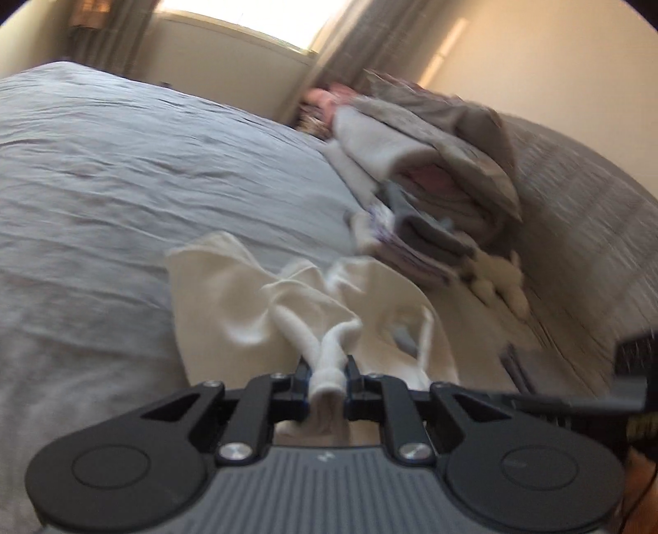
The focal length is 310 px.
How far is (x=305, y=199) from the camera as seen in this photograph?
65.0 cm

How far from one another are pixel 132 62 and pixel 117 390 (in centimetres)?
245.8

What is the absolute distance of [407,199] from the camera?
0.542m

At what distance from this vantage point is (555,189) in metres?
0.824

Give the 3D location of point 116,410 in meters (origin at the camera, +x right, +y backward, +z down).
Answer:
(-0.146, -0.167, 0.085)

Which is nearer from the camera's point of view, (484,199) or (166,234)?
(166,234)

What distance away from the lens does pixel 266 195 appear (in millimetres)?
575

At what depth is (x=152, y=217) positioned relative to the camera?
350 mm

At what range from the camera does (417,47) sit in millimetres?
1848

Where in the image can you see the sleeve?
(255, 304)

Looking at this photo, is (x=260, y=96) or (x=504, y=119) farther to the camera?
(x=260, y=96)

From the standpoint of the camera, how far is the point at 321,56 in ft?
5.887

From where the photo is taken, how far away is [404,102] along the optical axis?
3.007ft

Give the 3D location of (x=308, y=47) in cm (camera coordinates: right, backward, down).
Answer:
(-13.3, -190.5, -194.9)

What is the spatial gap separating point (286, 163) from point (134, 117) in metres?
0.465

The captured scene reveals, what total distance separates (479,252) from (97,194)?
0.803m

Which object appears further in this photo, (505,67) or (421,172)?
(505,67)

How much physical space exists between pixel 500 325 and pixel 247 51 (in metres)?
2.390
